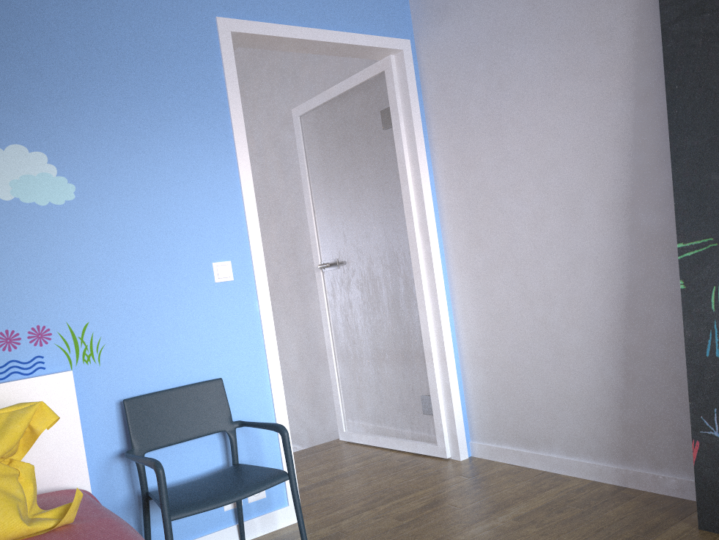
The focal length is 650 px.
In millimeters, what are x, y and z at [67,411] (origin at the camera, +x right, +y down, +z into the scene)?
(-989, 478, 2174)

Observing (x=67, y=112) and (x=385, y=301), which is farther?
(x=385, y=301)

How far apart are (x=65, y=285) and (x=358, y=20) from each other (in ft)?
6.00

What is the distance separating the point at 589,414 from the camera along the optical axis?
2689 millimetres

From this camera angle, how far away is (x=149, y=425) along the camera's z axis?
2.32m

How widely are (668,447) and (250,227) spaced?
6.06 ft

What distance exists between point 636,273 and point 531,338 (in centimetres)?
60

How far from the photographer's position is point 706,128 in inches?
82.7

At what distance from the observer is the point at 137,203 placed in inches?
97.0

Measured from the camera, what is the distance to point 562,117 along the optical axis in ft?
8.73

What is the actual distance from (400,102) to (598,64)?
1079 mm

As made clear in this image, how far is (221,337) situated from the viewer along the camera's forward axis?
2598 millimetres

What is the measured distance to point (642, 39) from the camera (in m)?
2.36

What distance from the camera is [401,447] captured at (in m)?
3.55

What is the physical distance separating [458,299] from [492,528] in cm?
122

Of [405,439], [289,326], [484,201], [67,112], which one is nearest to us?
[67,112]

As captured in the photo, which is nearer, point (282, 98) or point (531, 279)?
point (531, 279)

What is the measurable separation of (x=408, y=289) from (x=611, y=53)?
147 cm

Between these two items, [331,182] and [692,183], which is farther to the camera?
[331,182]

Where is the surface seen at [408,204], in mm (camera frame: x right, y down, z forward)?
(249, -332, 3318)

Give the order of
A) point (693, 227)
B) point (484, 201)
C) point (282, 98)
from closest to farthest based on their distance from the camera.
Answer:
1. point (693, 227)
2. point (484, 201)
3. point (282, 98)

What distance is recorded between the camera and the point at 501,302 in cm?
303

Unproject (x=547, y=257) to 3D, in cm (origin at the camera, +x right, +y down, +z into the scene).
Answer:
(80, -5, 279)
